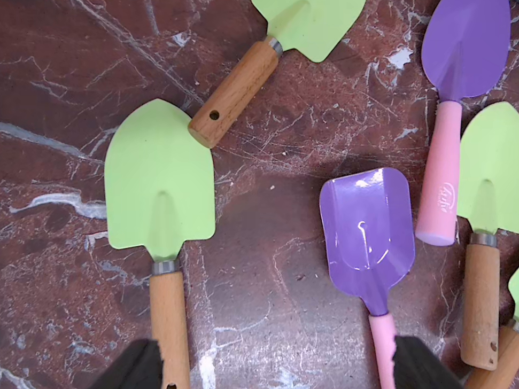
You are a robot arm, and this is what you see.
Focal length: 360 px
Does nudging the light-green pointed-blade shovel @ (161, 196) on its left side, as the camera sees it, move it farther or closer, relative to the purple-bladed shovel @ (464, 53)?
Closer
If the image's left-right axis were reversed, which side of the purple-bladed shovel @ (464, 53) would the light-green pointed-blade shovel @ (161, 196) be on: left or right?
Right
